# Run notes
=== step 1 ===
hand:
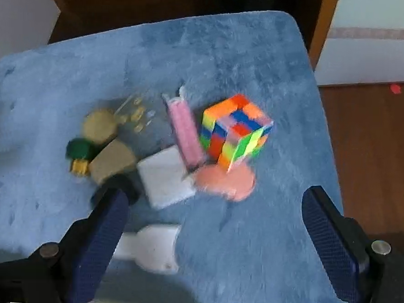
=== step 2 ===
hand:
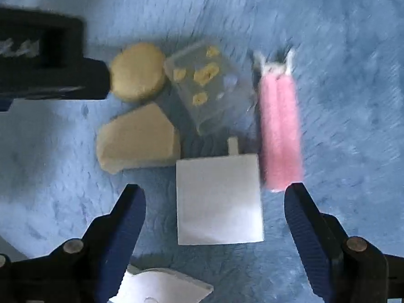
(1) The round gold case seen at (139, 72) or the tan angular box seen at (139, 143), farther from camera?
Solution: the round gold case
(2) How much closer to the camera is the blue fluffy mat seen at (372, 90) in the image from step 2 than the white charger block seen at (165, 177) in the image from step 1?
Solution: 10.3 cm
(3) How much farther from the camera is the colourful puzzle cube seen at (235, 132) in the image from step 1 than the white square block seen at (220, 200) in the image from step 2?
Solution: 11.8 cm
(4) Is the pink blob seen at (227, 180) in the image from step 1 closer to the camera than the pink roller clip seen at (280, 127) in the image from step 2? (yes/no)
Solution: no
